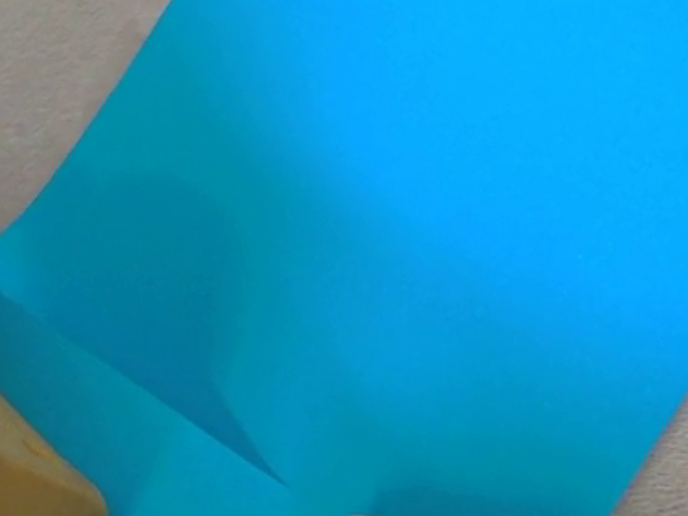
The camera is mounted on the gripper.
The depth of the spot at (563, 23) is 0.103 metres.
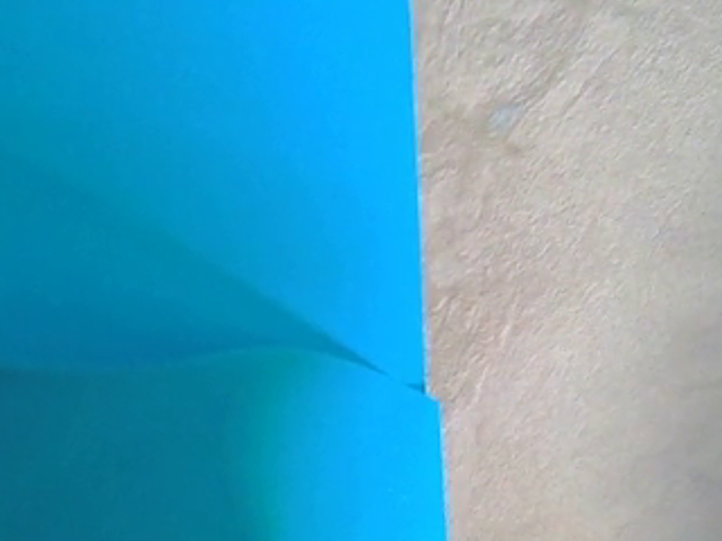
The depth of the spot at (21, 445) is 0.062 metres.
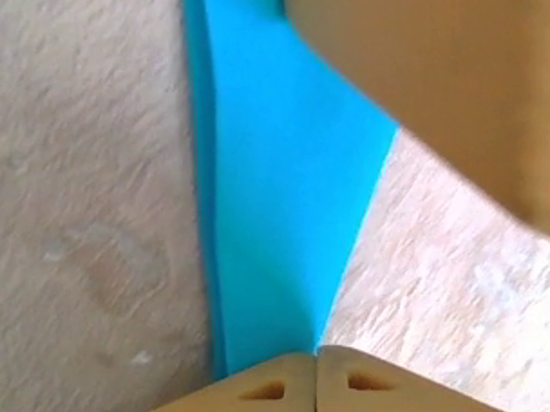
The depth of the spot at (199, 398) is 0.081 metres.
